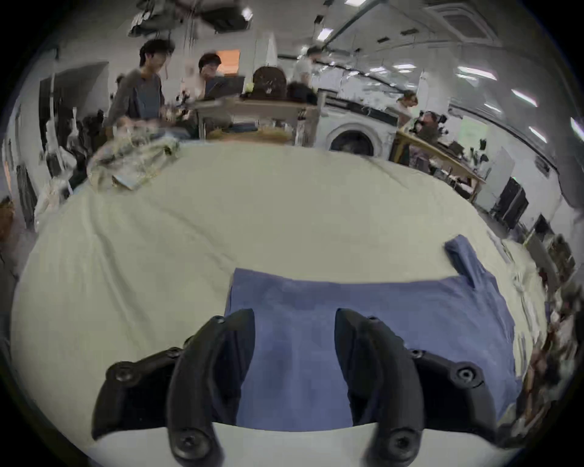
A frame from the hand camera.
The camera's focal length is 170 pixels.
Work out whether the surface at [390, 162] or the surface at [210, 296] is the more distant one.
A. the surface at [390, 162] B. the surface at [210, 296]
A. the surface at [390, 162]
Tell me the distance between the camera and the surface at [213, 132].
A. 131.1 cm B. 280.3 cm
A. 131.1 cm
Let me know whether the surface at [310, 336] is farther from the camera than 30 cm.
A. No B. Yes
A. No
